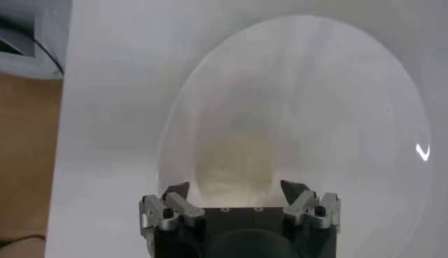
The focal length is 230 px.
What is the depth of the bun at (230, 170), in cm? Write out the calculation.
Real size ≈ 8.5 cm
Opposite edges: (195, 170), (272, 170)
Apparent size = 272 - 195 = 77 px
Depth = focal length * real size / apparent size = 230 * 8.5 / 77 = 25.4 cm
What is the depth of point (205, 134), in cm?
23.7
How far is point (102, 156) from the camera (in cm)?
22.7
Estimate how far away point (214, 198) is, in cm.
24.5
